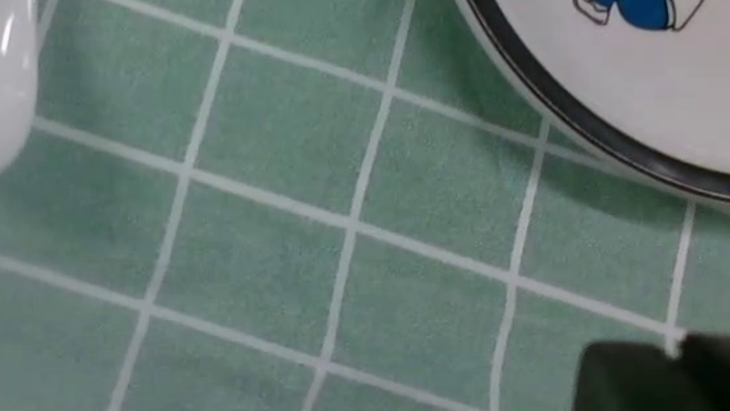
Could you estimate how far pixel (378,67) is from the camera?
Its depth is about 0.341 m.

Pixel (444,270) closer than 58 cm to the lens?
yep

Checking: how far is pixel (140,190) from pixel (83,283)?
Straight line: 0.029 m.

